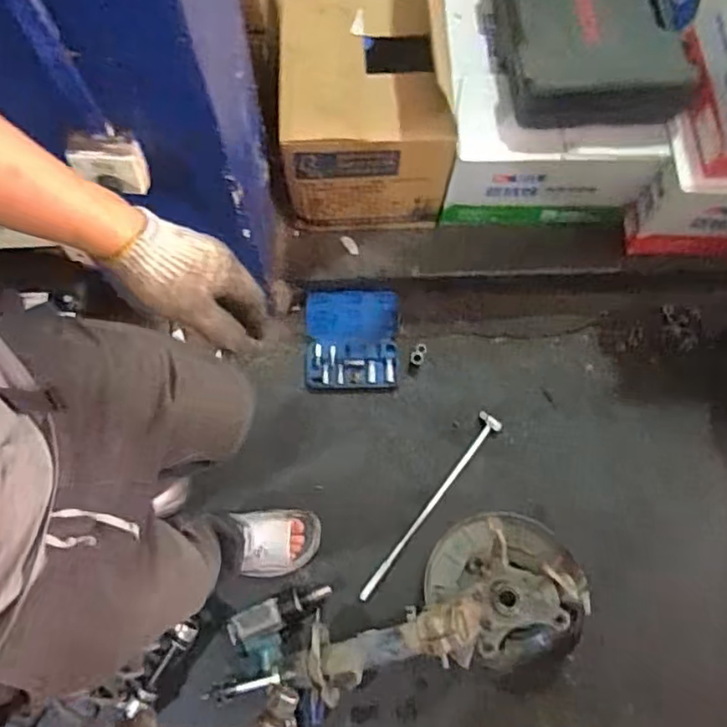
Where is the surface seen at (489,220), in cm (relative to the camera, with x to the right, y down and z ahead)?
(28.3, -32.1, 143.0)

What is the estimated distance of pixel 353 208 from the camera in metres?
1.347

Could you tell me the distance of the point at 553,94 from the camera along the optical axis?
4.113ft

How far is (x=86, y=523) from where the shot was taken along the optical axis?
60.2cm

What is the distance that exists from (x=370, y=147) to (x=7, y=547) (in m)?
0.912

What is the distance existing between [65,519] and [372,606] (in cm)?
88.3

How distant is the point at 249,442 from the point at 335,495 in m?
0.229

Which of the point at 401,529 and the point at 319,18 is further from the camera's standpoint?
the point at 401,529

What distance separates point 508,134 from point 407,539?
2.836ft

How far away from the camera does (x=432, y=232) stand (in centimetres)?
140.7

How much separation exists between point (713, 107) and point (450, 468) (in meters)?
0.873

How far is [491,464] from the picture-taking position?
1455mm

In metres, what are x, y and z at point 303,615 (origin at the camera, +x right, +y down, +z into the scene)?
(-0.118, 0.492, 1.264)

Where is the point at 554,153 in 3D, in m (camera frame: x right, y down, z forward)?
(0.371, -0.410, 1.242)

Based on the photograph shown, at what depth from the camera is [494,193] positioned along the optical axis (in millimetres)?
1332

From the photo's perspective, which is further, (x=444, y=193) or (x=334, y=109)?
(x=444, y=193)

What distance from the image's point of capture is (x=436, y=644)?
1.143 m

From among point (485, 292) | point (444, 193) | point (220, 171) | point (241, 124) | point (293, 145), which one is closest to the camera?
point (220, 171)

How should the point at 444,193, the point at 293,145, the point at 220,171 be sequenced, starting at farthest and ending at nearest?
1. the point at 444,193
2. the point at 293,145
3. the point at 220,171

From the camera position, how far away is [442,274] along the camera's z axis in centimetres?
144.6

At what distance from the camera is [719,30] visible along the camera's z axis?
1146 mm

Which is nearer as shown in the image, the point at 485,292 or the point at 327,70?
the point at 327,70

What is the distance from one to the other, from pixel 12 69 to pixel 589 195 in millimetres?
1058
